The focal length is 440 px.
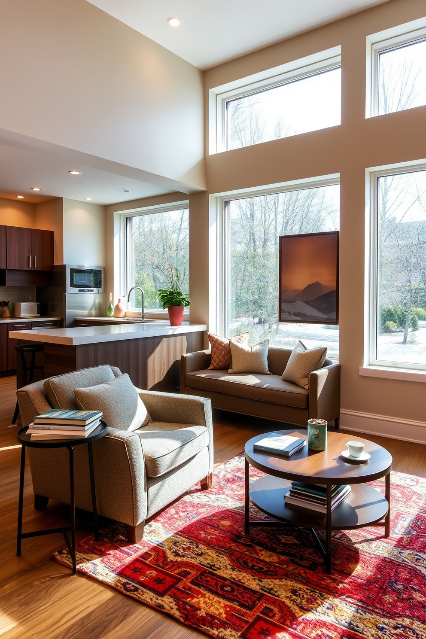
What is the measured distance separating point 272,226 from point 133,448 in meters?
3.25

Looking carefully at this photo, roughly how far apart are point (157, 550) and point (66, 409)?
2.80 feet

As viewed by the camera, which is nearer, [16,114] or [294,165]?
[16,114]

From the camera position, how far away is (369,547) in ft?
7.02

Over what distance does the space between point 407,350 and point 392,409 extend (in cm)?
53

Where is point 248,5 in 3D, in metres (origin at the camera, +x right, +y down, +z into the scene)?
(0.31, -2.71, 3.77)

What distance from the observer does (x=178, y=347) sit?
4.81m

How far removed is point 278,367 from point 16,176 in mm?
4069

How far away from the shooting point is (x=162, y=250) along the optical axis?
620 centimetres

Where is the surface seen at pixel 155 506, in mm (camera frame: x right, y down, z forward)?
(-299, 974, 2270)

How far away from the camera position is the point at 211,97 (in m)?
4.97

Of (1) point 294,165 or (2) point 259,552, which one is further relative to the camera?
(1) point 294,165

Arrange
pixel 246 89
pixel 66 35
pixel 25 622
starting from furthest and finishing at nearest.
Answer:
pixel 246 89, pixel 66 35, pixel 25 622

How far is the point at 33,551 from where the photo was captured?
211cm

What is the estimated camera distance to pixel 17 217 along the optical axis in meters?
6.98

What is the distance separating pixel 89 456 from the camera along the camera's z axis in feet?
7.10

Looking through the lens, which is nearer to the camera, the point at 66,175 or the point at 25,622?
the point at 25,622

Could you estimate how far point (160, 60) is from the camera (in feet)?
14.2

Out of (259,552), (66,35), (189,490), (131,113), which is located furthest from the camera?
(131,113)

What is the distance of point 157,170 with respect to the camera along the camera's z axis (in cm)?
431

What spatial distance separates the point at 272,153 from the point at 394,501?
336cm

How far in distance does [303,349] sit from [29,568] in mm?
2742

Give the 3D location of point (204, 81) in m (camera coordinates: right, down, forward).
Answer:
(-0.10, -2.70, 4.95)
